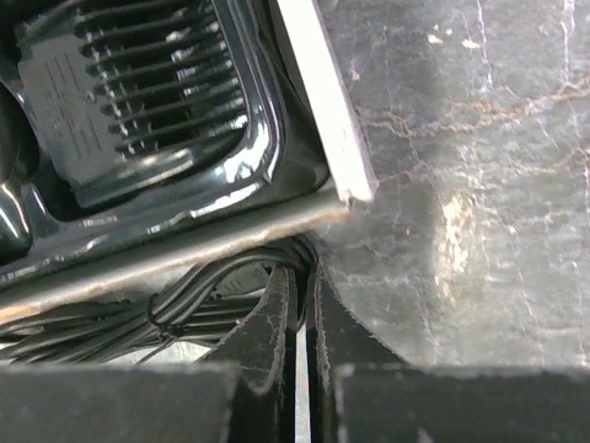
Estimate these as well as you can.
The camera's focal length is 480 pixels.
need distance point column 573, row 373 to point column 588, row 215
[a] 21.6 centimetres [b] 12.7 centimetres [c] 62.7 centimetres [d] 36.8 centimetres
b
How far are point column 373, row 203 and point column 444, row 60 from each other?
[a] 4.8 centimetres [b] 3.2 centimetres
a
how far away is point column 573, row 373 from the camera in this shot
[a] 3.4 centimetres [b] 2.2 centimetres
a
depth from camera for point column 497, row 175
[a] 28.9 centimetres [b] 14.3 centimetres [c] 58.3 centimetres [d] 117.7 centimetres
b
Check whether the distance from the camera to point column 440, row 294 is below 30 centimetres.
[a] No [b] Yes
b
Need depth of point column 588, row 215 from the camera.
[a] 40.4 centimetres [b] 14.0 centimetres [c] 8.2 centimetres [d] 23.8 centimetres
b
